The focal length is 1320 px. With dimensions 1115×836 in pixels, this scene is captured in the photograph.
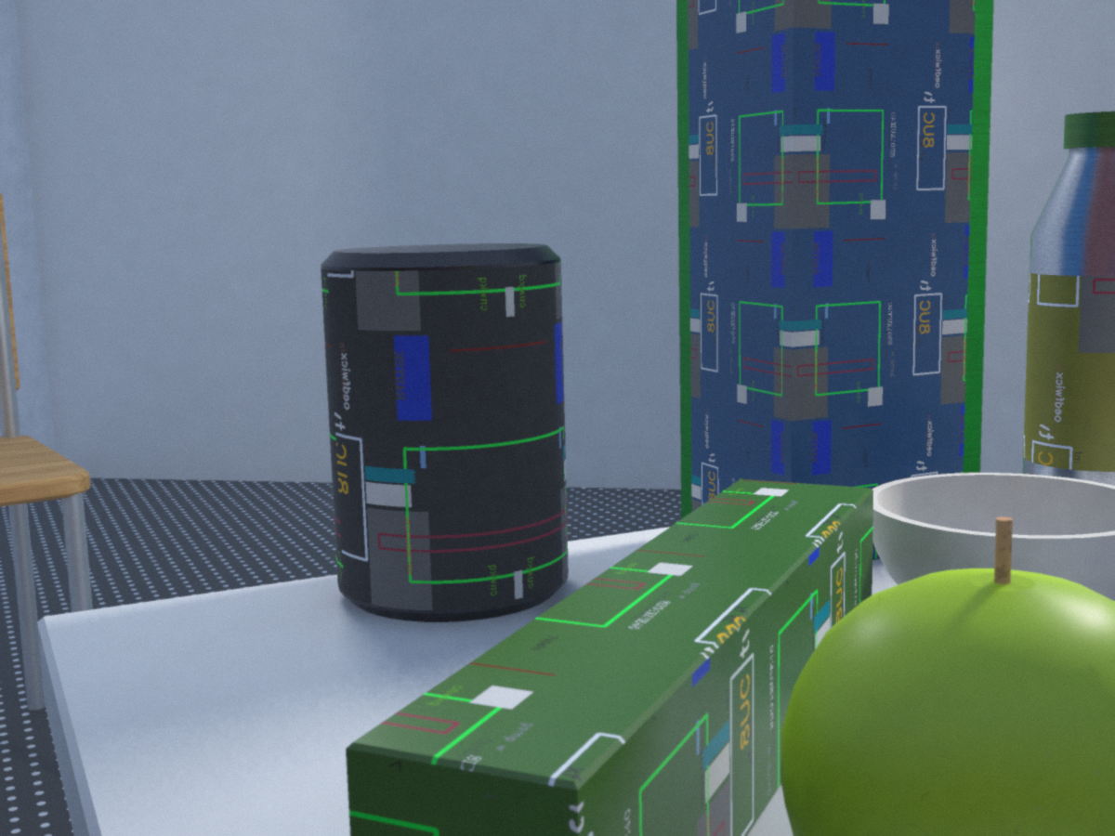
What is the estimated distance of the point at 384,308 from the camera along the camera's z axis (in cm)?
37.9

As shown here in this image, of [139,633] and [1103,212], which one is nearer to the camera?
[139,633]

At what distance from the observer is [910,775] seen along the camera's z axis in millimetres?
187

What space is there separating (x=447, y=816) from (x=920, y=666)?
7.2cm

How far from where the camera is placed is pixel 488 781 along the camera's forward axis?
18.6cm

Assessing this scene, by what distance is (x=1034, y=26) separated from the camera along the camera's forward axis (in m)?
3.346

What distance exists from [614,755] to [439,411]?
201 mm

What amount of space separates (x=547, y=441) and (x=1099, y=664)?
0.229m

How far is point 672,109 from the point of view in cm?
355.7

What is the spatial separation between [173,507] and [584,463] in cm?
115.1

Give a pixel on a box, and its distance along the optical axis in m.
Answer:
[633, 685], 0.216 m

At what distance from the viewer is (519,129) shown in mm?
3648

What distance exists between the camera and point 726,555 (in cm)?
29.3

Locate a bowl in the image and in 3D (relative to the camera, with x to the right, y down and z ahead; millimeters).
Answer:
(979, 512), at (132, 30, 415)

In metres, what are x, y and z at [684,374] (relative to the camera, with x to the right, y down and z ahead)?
(0.180, -0.061, 1.880)

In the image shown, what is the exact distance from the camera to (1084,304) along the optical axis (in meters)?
0.504

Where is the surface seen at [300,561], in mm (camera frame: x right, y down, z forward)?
(-596, 333, 3073)

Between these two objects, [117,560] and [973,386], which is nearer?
[973,386]

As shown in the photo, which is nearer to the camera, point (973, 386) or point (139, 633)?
point (139, 633)
